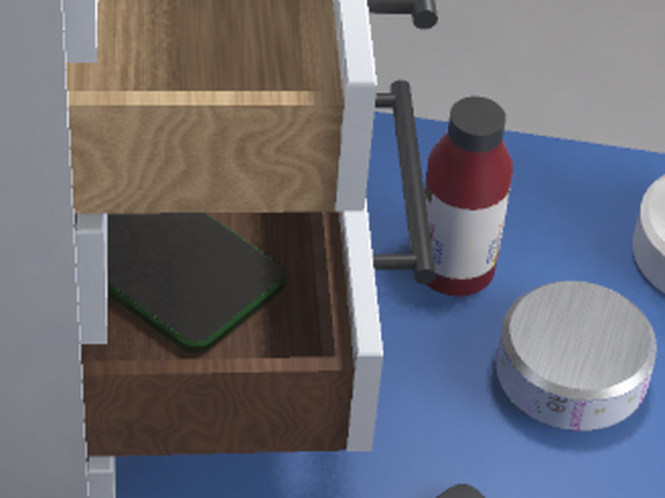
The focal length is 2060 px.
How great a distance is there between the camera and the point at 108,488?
984 mm

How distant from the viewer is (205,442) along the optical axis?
0.966 metres

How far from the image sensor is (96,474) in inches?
38.40

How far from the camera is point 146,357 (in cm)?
100.7

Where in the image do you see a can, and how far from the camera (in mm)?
(574, 355), 1099 mm

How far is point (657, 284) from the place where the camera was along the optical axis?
3.856 ft

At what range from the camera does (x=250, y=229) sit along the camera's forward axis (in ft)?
3.504

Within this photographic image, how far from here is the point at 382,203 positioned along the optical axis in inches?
47.85
